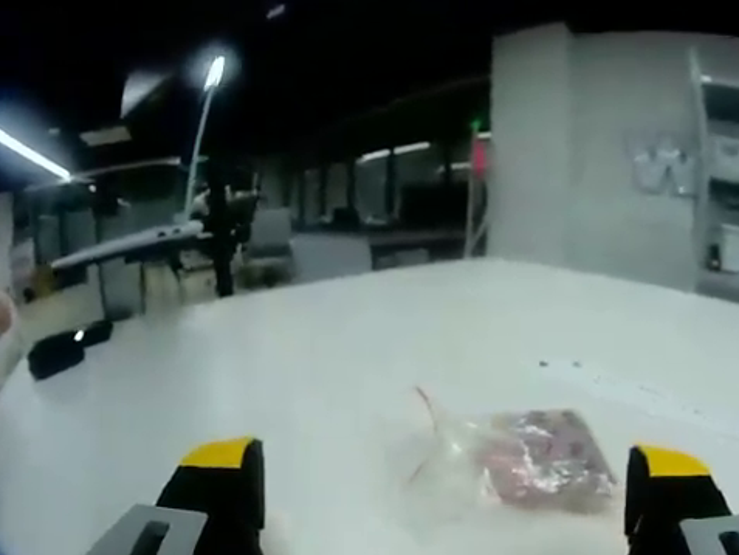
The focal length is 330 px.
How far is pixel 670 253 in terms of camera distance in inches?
33.58

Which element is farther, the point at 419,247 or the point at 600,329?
the point at 419,247

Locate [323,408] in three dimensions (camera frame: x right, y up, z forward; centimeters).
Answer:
(-3.8, -9.7, 23.4)

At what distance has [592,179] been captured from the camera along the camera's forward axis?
2.23 metres

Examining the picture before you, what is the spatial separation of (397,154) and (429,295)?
3511mm

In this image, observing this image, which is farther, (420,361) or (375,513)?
(420,361)

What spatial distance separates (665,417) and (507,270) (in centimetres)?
64.6

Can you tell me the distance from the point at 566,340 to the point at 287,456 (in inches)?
12.71

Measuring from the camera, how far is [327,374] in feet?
0.94

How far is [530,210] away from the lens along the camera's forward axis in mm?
2530

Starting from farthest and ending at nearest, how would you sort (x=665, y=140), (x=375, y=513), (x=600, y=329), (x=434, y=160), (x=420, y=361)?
(x=434, y=160), (x=665, y=140), (x=600, y=329), (x=420, y=361), (x=375, y=513)

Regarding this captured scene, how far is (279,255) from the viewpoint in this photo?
320.7 cm

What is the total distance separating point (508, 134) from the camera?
2566mm

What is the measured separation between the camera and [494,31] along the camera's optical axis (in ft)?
8.10

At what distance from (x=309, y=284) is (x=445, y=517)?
56.1cm

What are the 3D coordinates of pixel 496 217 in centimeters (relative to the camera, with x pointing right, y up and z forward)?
(112.7, 55.2, 277.5)

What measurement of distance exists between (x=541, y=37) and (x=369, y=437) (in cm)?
337.7

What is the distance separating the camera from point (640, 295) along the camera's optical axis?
51.1 cm

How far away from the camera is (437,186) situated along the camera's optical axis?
3346 mm

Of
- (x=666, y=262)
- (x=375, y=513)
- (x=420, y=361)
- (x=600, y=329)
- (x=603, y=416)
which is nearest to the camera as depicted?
(x=375, y=513)

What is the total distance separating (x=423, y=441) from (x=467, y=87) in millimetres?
3616

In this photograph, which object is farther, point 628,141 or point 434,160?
point 434,160

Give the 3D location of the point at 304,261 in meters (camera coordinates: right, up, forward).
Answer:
(-0.555, 0.139, 2.760)
